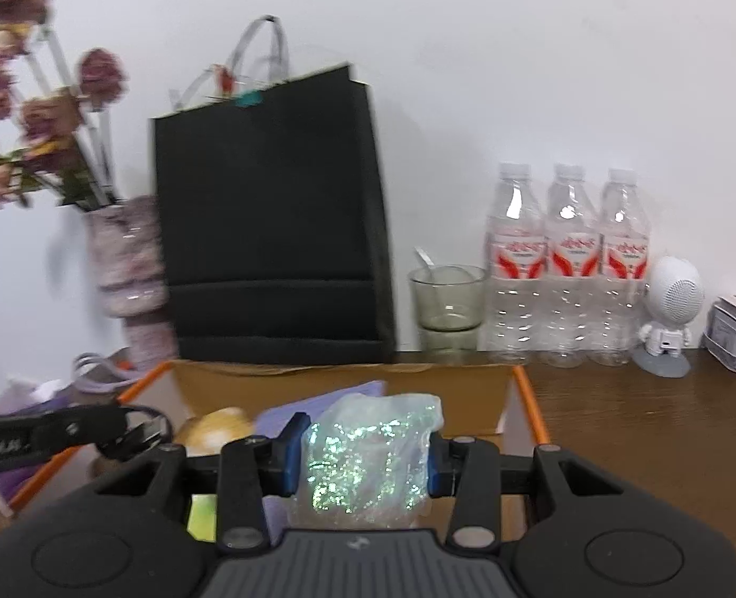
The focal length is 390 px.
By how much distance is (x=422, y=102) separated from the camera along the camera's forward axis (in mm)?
407

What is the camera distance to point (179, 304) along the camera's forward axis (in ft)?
1.384

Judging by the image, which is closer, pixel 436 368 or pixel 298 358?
pixel 436 368

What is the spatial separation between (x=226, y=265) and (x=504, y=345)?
12.57 inches

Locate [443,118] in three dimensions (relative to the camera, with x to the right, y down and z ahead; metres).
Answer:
(0.085, -0.205, 0.409)

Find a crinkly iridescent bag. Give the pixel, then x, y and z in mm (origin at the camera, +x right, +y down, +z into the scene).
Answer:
(366, 464), at (0, 49, 109)

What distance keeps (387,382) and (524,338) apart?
19.8 centimetres

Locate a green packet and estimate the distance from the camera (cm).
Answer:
(202,517), 18.9 cm

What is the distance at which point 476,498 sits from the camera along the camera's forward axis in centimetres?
6.6

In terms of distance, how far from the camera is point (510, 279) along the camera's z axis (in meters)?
0.398

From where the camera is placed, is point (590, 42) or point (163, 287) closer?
point (590, 42)

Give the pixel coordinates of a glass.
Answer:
(446, 297)

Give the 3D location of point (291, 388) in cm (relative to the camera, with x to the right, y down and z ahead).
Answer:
(-6.7, 7.8, 33.4)

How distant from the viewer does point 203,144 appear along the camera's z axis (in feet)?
1.216

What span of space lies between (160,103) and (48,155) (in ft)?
0.689

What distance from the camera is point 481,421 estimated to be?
31.4cm

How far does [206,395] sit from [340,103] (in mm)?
304

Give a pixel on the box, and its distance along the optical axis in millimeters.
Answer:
[530, 398], 246 millimeters

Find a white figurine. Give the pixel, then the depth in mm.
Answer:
[671, 313], 348 mm

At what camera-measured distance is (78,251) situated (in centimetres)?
59.7

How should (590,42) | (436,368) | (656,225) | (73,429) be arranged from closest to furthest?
(73,429) → (436,368) → (590,42) → (656,225)

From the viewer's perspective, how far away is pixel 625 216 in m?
0.354
